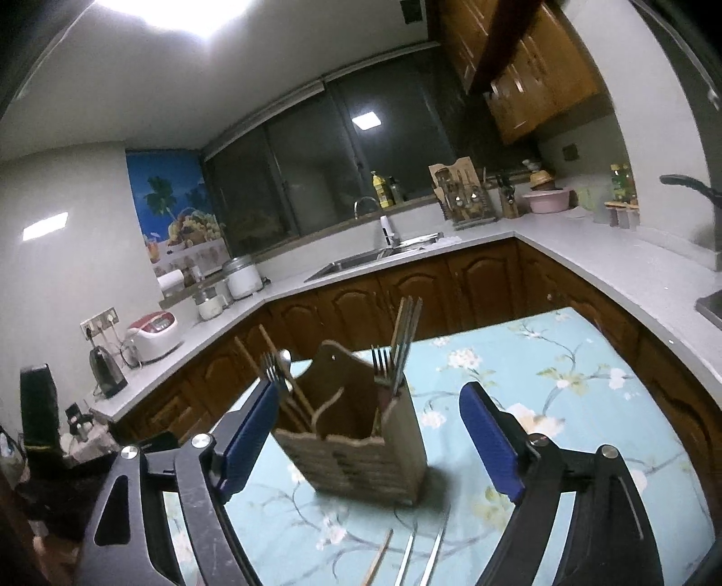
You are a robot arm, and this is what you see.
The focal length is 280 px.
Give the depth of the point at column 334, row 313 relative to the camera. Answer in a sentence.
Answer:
It's about 1.52 m away.
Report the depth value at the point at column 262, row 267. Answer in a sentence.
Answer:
It's 2.18 m away.
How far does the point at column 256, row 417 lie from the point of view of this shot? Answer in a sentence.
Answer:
It's 0.09 m away.
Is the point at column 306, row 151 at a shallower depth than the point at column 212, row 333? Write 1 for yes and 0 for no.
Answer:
0
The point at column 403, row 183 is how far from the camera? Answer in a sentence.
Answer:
Its depth is about 1.81 m.
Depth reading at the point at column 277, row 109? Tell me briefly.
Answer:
About 1.73 m.
